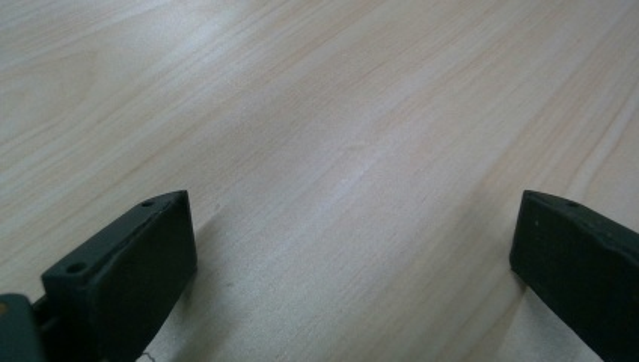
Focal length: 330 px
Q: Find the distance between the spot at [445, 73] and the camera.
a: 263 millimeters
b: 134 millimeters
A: b
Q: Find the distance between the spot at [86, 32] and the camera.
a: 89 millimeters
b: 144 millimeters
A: b
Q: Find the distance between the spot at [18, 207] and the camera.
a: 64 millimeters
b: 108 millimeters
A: b
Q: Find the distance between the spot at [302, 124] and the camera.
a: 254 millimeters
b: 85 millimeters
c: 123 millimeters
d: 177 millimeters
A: c
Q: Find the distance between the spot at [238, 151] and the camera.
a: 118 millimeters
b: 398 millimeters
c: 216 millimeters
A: a
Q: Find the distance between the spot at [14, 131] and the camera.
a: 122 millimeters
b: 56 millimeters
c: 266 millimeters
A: a
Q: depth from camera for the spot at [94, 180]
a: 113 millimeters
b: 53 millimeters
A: a
